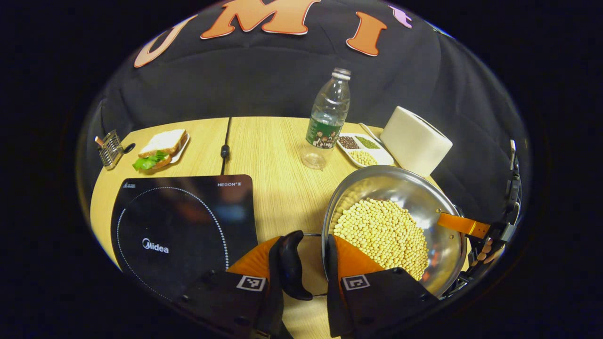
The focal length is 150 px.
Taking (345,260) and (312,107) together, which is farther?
(312,107)

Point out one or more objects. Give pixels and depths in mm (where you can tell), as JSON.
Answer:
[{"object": "small white plate", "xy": [179, 153], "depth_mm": 263}, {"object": "light wood desk", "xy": [278, 188], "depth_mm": 259}, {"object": "black glass induction cooktop", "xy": [183, 230]}]

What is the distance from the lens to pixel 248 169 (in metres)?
0.28

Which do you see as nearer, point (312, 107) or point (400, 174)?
point (400, 174)

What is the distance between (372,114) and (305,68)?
1.176 feet

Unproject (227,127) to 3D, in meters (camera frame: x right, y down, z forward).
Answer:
(-0.212, -0.141, 0.377)

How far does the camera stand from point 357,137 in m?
0.45

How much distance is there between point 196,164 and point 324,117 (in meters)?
0.27

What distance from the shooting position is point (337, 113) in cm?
22.8

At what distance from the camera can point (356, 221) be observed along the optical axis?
19.8 centimetres

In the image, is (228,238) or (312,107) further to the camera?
(312,107)

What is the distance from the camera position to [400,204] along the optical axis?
0.24m

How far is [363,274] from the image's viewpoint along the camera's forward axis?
67mm

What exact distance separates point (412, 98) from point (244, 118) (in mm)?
714

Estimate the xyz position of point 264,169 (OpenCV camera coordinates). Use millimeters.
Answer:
(-73, -4, 287)

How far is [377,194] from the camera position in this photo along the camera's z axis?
0.786 ft

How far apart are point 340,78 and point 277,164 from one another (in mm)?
222

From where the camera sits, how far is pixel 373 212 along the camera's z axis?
0.22 meters
